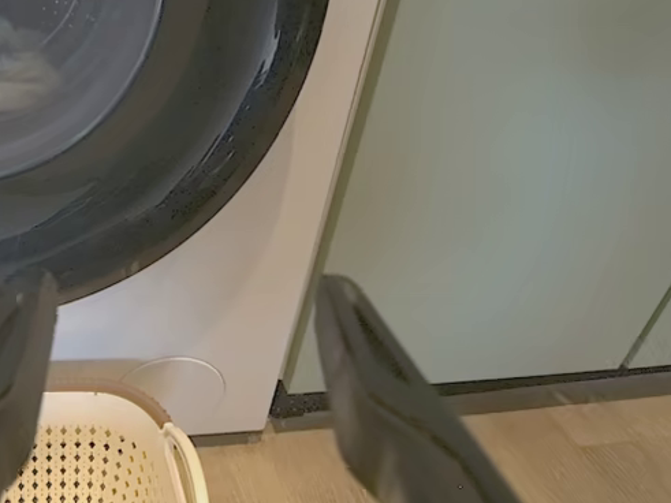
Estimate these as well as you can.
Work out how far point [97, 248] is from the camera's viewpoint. Around 45.1 cm.
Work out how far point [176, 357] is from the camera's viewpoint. Around 60.3 cm.
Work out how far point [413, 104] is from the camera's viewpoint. Around 52.5 cm.
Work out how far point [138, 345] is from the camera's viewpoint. Around 57.8 cm.
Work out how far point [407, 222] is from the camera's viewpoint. Around 59.9 cm.
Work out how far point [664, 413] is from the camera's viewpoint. Around 95.5 cm.
